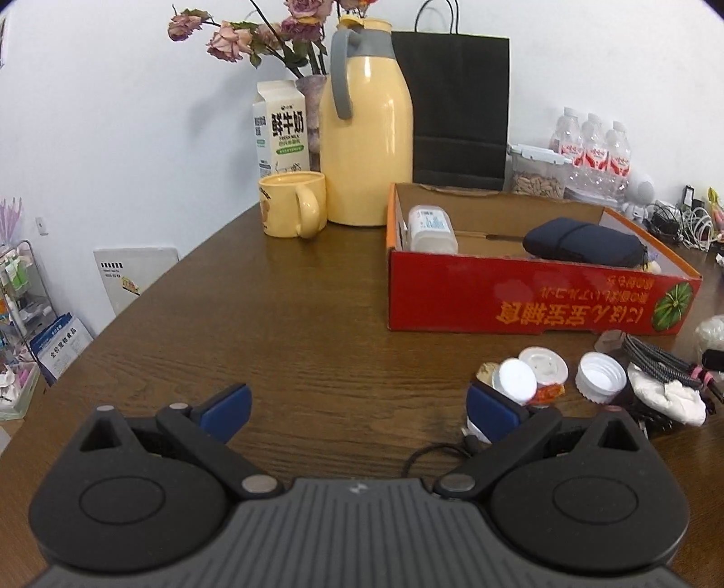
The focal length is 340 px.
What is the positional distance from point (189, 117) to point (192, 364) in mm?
722

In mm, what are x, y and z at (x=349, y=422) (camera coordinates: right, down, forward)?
(-6, 73, 196)

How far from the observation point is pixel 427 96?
1.635ft

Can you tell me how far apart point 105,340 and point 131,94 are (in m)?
0.806

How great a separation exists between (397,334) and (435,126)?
0.431 metres

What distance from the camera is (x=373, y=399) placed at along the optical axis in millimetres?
212

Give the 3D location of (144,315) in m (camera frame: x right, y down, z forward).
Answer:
(-0.223, 0.013, 0.300)

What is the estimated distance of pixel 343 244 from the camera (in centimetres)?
43.3

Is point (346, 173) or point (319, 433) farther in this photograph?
point (346, 173)

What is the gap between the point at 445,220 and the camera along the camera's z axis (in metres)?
0.309

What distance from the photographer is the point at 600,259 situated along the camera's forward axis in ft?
0.756

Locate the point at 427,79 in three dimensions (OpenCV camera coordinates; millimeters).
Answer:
(118, -385, 482)

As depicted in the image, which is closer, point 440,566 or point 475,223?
point 440,566

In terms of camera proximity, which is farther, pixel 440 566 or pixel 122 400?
pixel 122 400

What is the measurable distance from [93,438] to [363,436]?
0.149m

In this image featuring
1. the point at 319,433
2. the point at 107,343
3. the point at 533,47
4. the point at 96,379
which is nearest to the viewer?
the point at 319,433

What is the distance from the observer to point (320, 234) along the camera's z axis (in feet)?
1.523

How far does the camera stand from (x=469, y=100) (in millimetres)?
482

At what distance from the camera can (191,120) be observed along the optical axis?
67.0cm

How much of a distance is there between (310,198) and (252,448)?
309mm

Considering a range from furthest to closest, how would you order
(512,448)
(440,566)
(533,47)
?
1. (533,47)
2. (512,448)
3. (440,566)

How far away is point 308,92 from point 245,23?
0.621 feet

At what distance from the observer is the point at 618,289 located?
22.3 cm
